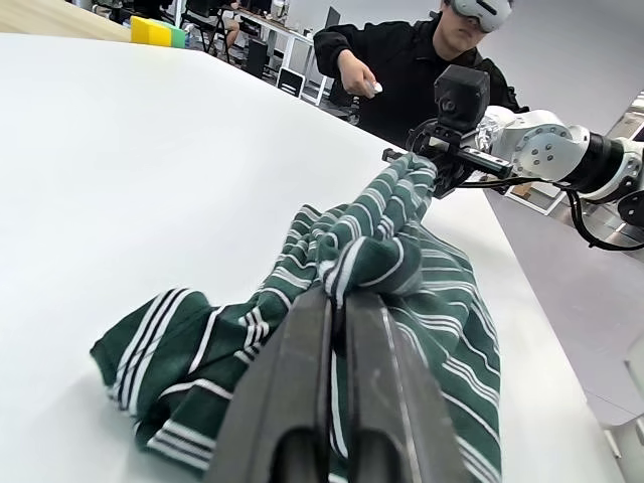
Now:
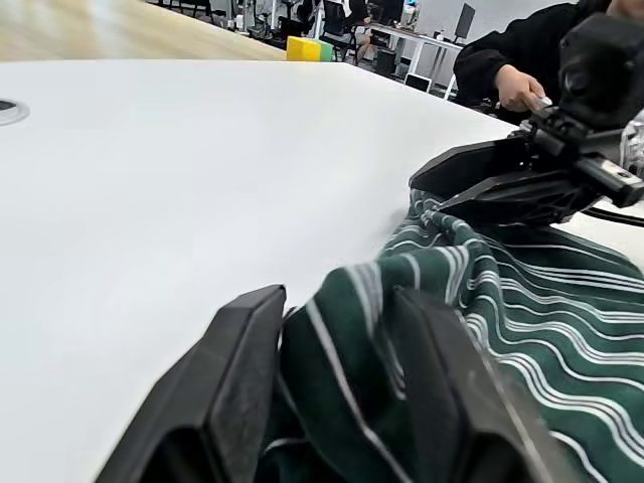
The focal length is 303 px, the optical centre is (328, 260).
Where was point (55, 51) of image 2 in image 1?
out of view
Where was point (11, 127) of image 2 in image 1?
out of view
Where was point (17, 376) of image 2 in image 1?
out of view
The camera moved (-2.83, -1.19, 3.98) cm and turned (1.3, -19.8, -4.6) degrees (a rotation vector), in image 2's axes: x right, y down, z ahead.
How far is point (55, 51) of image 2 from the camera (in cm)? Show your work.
Match in image 1: out of view, so can't triangulate
Estimated depth ≈ 31.6 cm
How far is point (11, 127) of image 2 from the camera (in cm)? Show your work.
Match in image 1: out of view, so can't triangulate
Estimated depth ≈ 19.7 cm
